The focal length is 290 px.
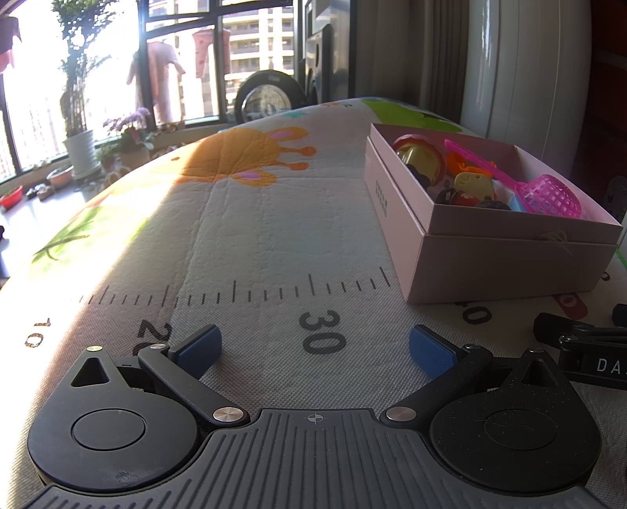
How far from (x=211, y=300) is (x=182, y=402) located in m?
0.116

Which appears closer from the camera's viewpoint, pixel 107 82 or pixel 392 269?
pixel 392 269

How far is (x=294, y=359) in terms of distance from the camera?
0.474 feet

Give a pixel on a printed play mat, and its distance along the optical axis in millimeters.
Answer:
[251, 235], 236 millimeters

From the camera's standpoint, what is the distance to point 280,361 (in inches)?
5.66

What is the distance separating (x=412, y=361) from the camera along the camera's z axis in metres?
0.142

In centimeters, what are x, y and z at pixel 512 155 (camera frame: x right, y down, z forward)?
(24.4, -12.9, 28.6)

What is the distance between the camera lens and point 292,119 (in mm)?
458

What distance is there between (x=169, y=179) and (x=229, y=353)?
0.899 feet

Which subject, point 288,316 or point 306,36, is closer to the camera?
point 288,316

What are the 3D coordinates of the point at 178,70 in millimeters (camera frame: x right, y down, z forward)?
(-1180, -1624, 1940)

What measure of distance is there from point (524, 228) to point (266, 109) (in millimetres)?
1704

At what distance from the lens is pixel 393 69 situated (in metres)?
0.653

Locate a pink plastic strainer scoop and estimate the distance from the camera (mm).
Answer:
(547, 194), 177 mm

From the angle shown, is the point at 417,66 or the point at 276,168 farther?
the point at 417,66

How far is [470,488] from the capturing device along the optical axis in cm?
3.5

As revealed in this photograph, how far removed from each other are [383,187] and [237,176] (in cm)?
18.8

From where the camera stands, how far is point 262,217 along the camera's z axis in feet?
0.846

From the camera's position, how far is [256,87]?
1.470 meters

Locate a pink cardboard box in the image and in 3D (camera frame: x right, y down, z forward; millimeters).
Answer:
(490,259), at (103, 0, 150)
